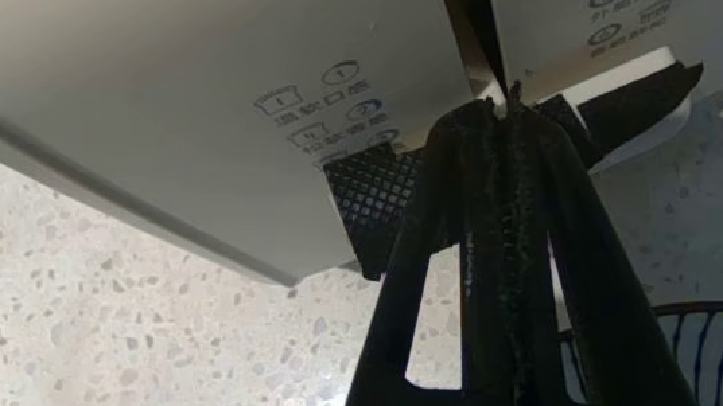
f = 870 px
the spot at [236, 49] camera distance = 95 millimetres
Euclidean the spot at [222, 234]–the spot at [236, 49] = 55 millimetres
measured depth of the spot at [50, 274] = 248 millimetres
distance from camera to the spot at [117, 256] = 246 millimetres
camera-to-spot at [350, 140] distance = 126 millimetres
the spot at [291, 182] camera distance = 133 millimetres
